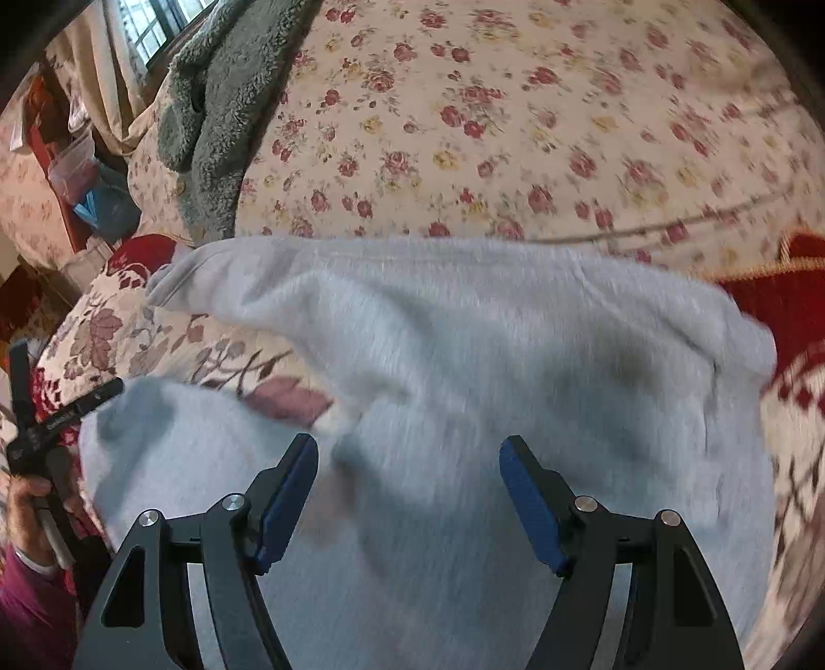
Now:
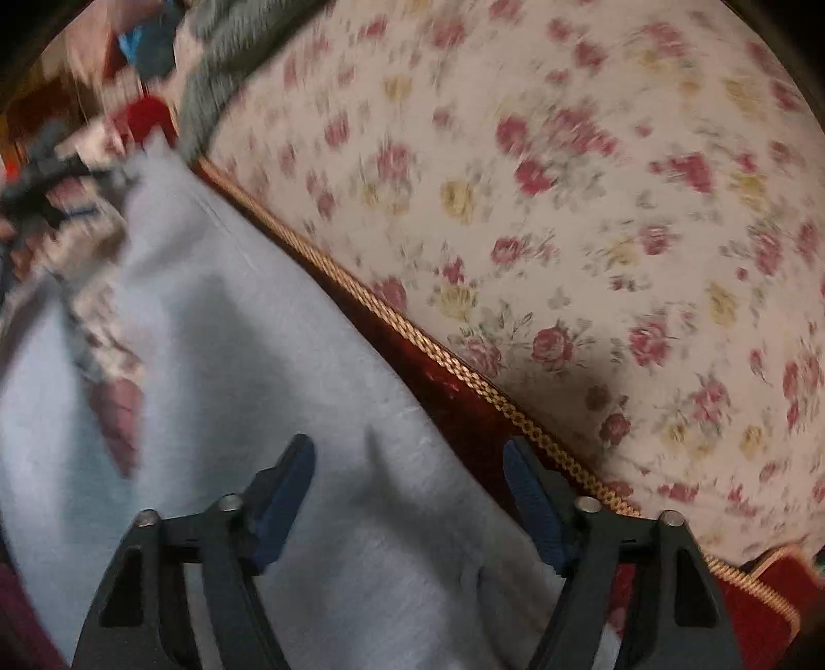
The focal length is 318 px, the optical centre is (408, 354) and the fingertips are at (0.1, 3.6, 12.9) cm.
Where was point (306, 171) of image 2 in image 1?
[339, 199]
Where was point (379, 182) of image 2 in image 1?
[395, 178]
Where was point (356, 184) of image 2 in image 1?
[381, 186]
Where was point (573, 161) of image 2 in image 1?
[487, 110]
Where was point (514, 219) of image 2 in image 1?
[479, 152]
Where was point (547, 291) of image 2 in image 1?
[517, 174]
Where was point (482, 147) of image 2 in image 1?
[440, 129]
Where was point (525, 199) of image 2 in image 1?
[477, 141]
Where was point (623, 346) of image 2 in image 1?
[572, 175]
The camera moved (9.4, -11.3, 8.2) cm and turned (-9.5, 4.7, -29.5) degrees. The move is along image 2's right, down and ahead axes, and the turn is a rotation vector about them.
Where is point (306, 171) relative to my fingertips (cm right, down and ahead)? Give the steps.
Same point in image 1: (339, 199)
Lens distortion: too large to triangulate
Estimated depth ~ 22.5 cm
Right of the camera ~ -8.6 cm
Down from the camera ~ -15.5 cm
Offset = (right, down, depth) - fingertips = (-8.6, -15.5, 22.5) - (0.1, 3.6, 12.9) = (-8.7, -19.1, 9.6) cm
If I closed now, would that point be between the fingertips? no
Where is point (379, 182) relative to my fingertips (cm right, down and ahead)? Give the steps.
Same point in image 1: (395, 178)
Lens distortion: too large to triangulate
Estimated depth ~ 19.8 cm
Right of the camera ~ -2.1 cm
Down from the camera ~ -12.1 cm
Offset = (right, down, depth) - fingertips = (-2.1, -12.1, 19.8) - (0.1, 3.6, 12.9) = (-2.2, -15.7, 6.9) cm
If I closed now, would that point be between the fingertips? no
